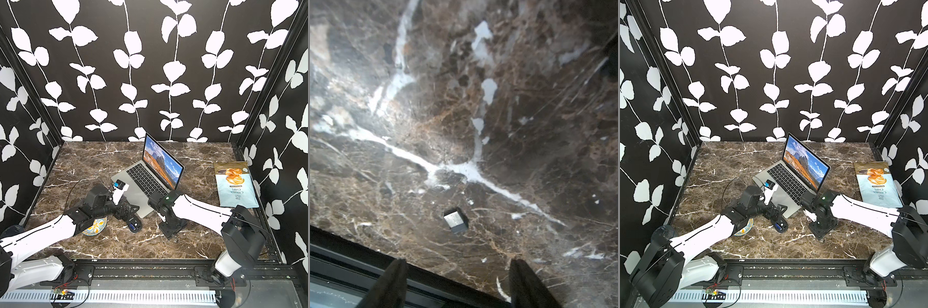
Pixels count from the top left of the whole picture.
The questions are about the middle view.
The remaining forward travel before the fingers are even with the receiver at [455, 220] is 5 cm.
